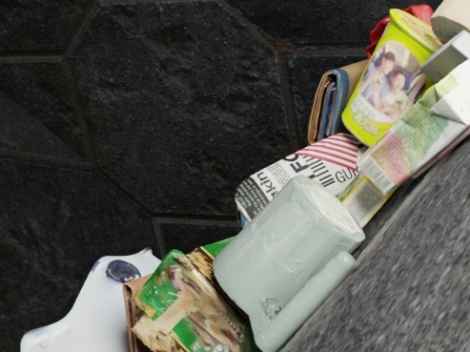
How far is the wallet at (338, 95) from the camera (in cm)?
96.0
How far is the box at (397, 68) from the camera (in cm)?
105.6
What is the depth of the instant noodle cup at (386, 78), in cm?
88.9
